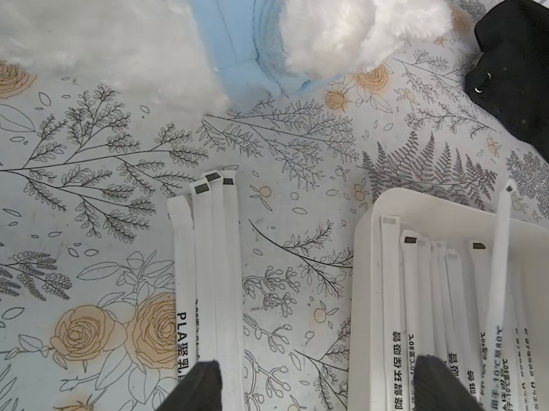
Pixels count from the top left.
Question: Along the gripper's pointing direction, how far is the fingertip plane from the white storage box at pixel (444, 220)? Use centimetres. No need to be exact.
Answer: 17 centimetres

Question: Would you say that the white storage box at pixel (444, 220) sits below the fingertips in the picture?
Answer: no

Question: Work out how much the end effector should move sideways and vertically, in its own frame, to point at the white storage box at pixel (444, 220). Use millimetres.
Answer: 106 millimetres to the right, 65 millimetres down

